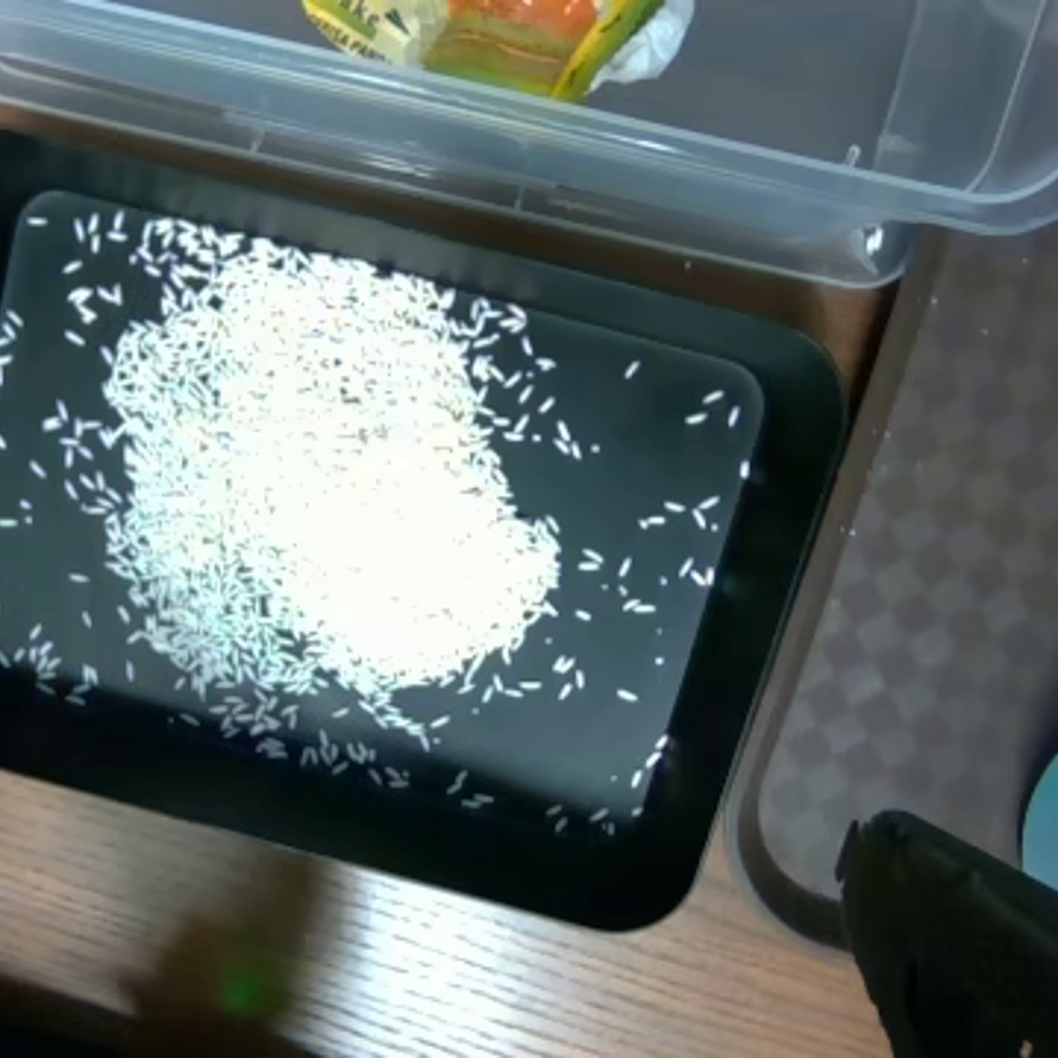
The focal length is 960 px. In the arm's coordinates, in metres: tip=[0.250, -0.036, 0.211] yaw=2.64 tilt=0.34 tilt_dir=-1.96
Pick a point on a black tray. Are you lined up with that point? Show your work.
Black tray: at (598, 877)
Going straight down, the gripper lands at: (430, 552)
Error right in the picture ≈ 0.058 m
Error up in the picture ≈ -0.105 m
Picture right, in the arm's axes = (cos(yaw), sin(yaw)) = (cos(2.64), sin(2.64)) = (-0.877, 0.481)
Picture up, in the arm's axes = (-sin(yaw), cos(yaw)) = (-0.481, -0.877)
Move = error right × picture right + error up × picture up = 0.058 × (-0.877, 0.481) + (-0.105) × (-0.481, -0.877) = (0.000, 0.120) m
New position = tip + move = (0.250, -0.036) + (0.000, 0.120) = (0.250, 0.084) m
Distance to move = √(0.000² + 0.120²) = 0.120 m
Lined up (within 0.02 m)? 0.120 ≥ 0.02, so no
